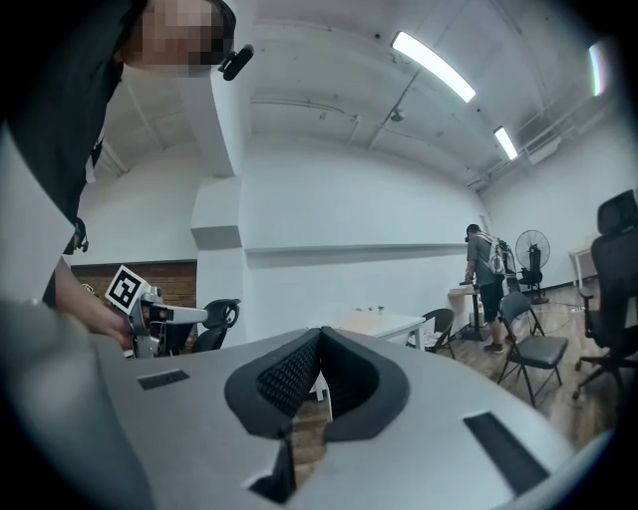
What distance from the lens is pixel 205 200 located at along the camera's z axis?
1.05 m

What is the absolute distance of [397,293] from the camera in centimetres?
163.3

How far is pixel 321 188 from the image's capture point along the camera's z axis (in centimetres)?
156.7

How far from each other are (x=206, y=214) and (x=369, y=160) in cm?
211.2

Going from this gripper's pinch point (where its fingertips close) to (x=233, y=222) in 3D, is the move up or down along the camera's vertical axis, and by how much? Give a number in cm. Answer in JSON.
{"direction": "up", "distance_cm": 29.7}

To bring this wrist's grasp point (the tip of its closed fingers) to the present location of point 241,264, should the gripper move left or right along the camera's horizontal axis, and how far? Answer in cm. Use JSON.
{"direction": "left", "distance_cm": 62.9}

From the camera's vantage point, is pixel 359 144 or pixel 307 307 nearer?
pixel 307 307

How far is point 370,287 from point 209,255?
1577 mm

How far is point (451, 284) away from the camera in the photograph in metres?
1.92

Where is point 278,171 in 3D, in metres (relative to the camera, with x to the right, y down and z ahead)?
(-0.453, -0.902, 1.502)

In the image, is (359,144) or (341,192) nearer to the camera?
(341,192)

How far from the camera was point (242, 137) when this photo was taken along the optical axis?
1269 mm

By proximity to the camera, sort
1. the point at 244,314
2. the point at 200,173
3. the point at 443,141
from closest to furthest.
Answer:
1. the point at 244,314
2. the point at 200,173
3. the point at 443,141

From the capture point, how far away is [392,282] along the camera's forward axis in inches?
65.08

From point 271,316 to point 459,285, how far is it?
283.5cm

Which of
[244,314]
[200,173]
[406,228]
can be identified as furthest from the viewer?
[406,228]

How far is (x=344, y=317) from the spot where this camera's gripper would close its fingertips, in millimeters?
1273

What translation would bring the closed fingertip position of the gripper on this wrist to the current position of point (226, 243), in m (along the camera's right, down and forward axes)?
(-0.759, -0.140, 1.018)

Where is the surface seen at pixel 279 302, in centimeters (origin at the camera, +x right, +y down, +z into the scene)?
(-37.0, 44.1, 132.1)

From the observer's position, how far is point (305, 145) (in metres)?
1.71

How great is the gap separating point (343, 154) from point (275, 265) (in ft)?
5.52

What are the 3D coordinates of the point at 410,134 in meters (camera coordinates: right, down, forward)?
(1.338, -1.774, 1.698)

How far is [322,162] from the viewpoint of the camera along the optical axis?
1.69m

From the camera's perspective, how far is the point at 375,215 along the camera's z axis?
1.65m

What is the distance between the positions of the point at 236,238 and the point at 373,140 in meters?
2.24

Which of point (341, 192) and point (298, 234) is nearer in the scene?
point (298, 234)

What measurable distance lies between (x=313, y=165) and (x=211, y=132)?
114.0 centimetres
